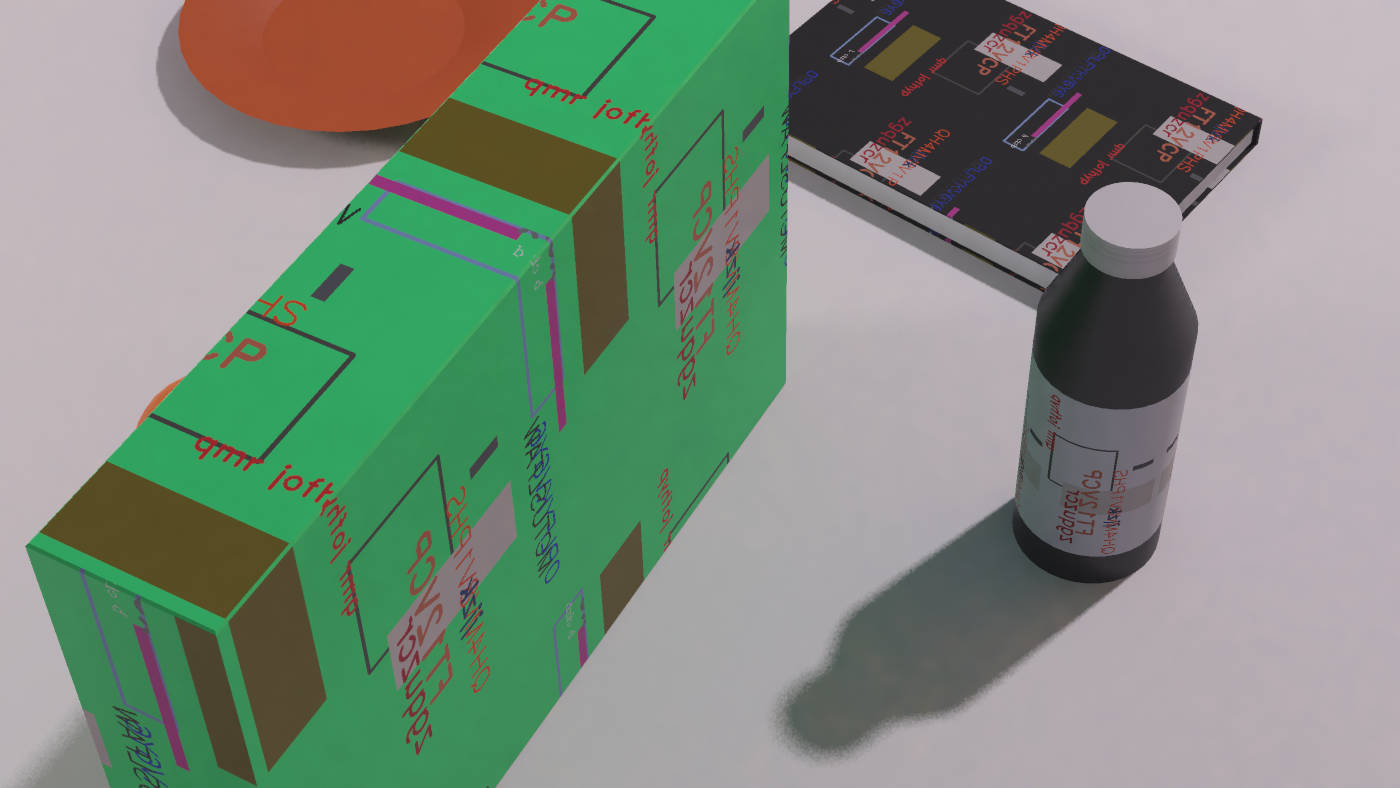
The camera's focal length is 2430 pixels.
(1) Quick one: depth of the book located at (995, 124) in m? A rough figure will do. Reply in plain English.
Solution: 0.99 metres, roughly.
(2) Quick one: depth of the bottle located at (1106, 392) in m? A rough figure will do. Reply in plain English.
Solution: 0.77 metres, roughly.
(3) Quick one: depth of the spot at pixel (36, 331) in m? A rough figure will do. Reply in plain English.
Solution: 0.94 metres, roughly.
(4) Quick one: depth of the spot at pixel (555, 259) in m? A rough figure will do. Reply in plain English.
Solution: 0.69 metres, roughly.
(5) Quick one: depth of the spot at pixel (1070, 424) in m? A rough figure will do. Reply in plain English.
Solution: 0.79 metres, roughly.
(6) Quick one: depth of the spot at pixel (739, 242) in m? A rough figure will do. Reply in plain English.
Solution: 0.81 metres, roughly.
